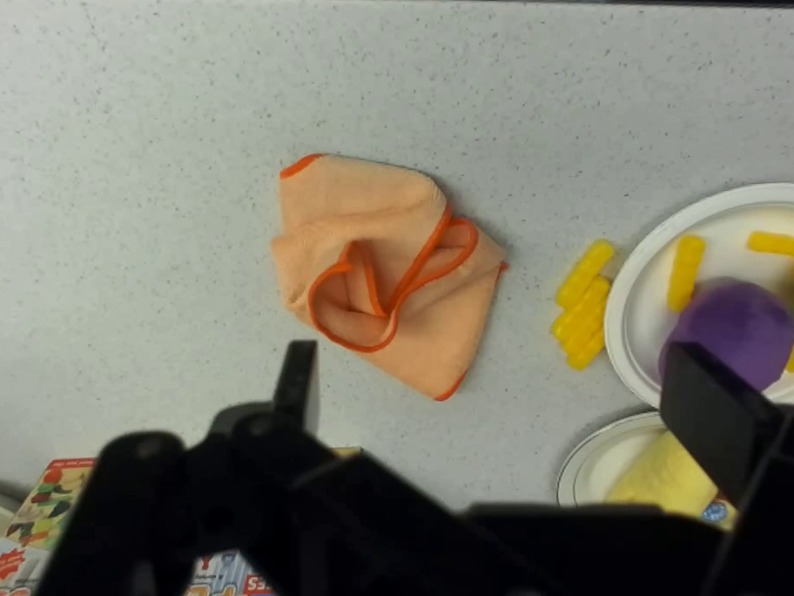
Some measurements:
Do you know how wide the orange towel seen at (402, 257) is? Answer in mm.
~166 mm

Between the speckled counter seen at (63, 187) and the orange towel seen at (402, 257), what's the distance? Answer in mm.
~240 mm

From this vantage point, how far off is the orange towel seen at (402, 257)? Answer in mm.
~414 mm

How far away does the speckled counter seen at (63, 187) sit from the point where this was shot? Answer in mm.
~442 mm

